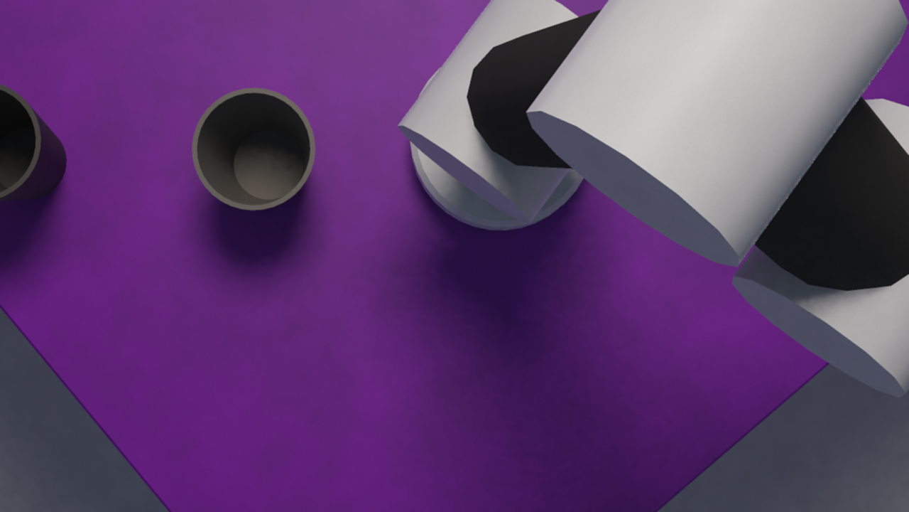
Q1. Tell me the distance between the camera and the cup @ (253, 148). Report lengths in meters. No need to be exact.
A1. 0.94

Q2. How far are the cup @ (253, 148) and the spot at pixel (25, 355) from each other (meters)? No need to be exact.
A2. 1.00

Q3. Please report the distance between the lens and the spot at pixel (252, 93). Report lengths in meters. No need to be exact.
A3. 0.86

Q4. What is the range offset of the spot at pixel (25, 355) behind the spot at pixel (673, 79) (meters)? No need to be exact.
A4. 1.37

Q5. Between the spot at pixel (252, 93) and the spot at pixel (673, 79), what's the distance (meters)? No need to be exact.
A5. 0.45

Q6. how far away is the spot at pixel (189, 318) from the spot at pixel (445, 84)
Report lengths in meters. No need to be exact.
A6. 0.28

